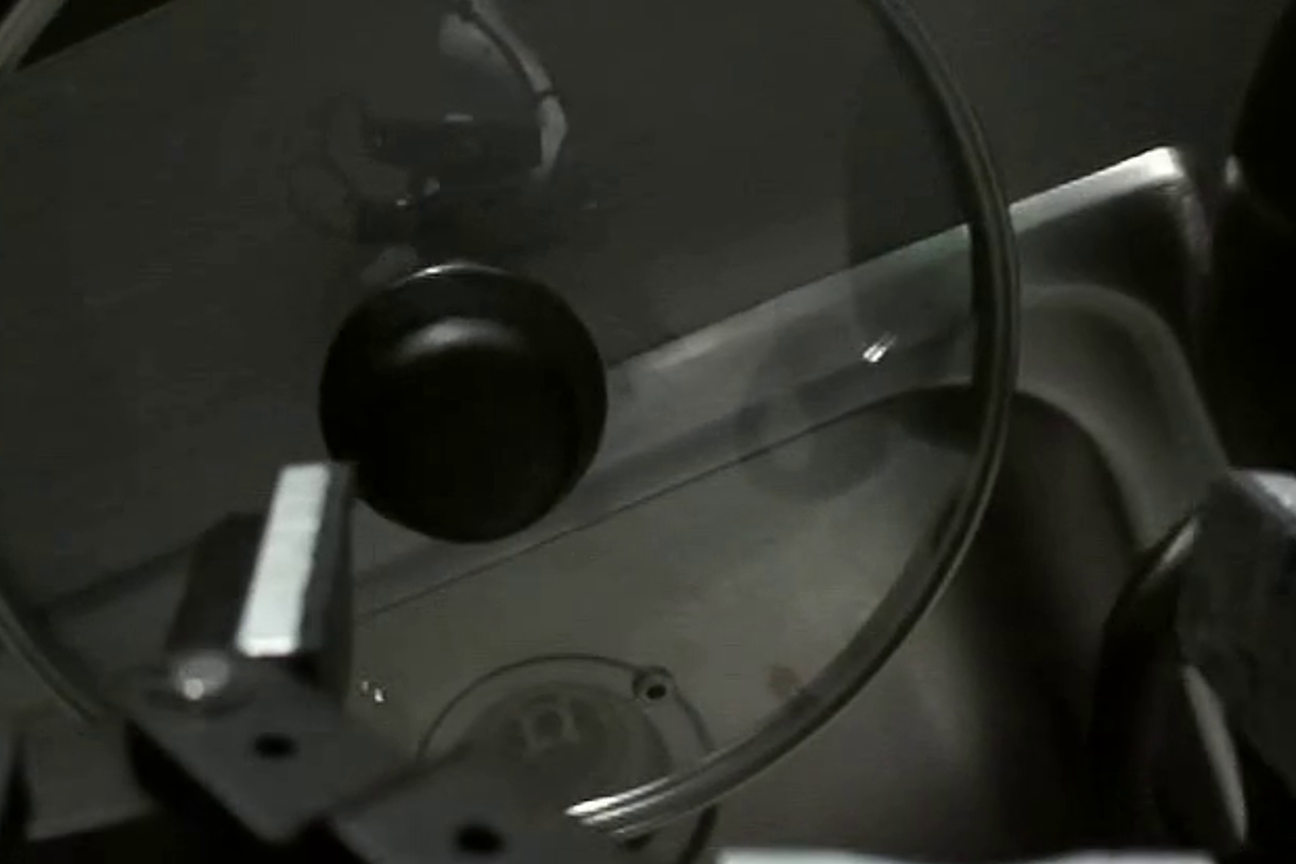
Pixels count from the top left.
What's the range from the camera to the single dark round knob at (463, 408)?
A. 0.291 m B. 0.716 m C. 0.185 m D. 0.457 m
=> A
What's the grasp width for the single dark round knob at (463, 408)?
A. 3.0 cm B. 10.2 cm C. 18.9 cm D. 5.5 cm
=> D
